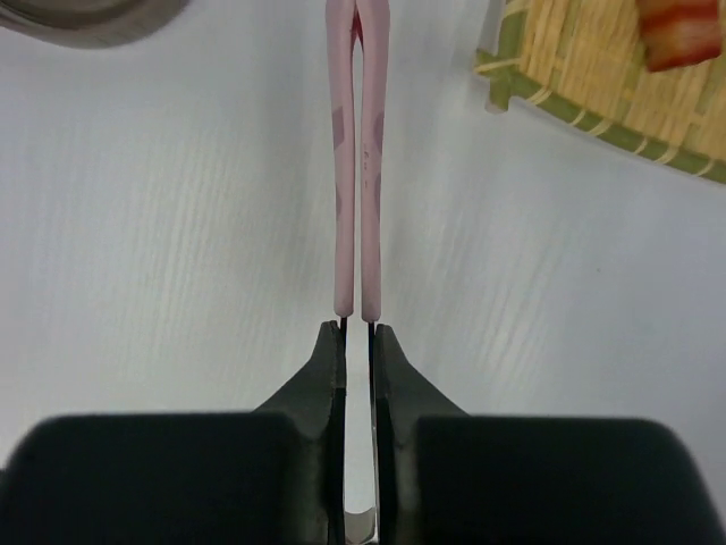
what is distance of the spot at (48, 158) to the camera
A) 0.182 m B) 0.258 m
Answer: A)
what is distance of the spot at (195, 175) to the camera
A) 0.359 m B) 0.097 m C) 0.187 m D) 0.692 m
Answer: C)
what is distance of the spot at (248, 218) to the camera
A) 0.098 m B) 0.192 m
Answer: B)
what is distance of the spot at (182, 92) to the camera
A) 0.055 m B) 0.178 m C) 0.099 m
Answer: B)
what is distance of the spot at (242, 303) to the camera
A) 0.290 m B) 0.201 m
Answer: B)
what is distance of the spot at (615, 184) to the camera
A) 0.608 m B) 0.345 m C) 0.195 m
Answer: C)
